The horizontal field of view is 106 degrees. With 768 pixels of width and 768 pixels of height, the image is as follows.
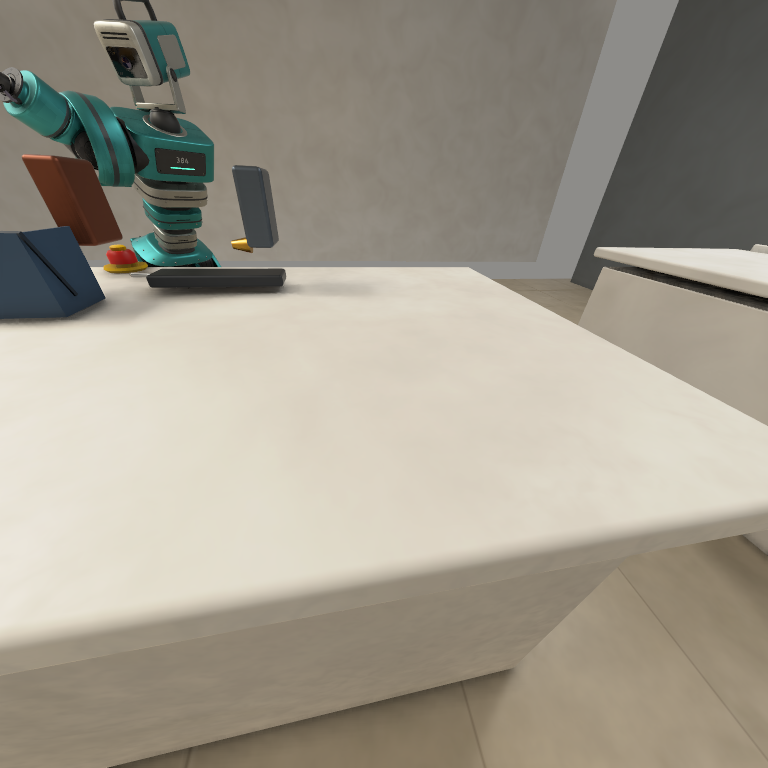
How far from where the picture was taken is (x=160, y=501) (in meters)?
0.20

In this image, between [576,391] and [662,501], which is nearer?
[662,501]

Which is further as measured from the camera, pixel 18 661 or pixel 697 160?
pixel 697 160

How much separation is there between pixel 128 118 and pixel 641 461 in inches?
51.25

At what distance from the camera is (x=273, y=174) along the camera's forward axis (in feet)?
13.24

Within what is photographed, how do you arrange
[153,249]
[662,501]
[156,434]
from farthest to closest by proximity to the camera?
1. [153,249]
2. [156,434]
3. [662,501]

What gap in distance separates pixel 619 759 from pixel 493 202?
18.852ft

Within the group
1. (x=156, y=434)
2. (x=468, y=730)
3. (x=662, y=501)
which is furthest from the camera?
(x=468, y=730)

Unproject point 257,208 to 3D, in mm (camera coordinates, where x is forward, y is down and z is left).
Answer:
(522, -322, 232)

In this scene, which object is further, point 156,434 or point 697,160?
point 697,160

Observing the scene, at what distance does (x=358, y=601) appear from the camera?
18.0 centimetres

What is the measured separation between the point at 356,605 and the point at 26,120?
113.1 cm

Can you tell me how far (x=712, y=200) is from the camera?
8.407 feet

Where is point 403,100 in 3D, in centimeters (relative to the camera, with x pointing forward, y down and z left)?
(383.7, -382.1, -26.3)

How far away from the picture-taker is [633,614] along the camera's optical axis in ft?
2.67

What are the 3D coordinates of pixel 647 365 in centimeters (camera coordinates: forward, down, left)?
(40.0, -2.6, -37.1)

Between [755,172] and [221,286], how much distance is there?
13.235 ft

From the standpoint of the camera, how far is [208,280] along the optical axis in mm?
583

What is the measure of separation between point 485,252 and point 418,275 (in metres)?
5.11

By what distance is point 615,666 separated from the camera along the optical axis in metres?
0.72

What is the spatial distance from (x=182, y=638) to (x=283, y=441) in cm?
13.5

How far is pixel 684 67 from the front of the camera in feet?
8.85

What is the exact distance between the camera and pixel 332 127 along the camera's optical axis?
12.686 ft
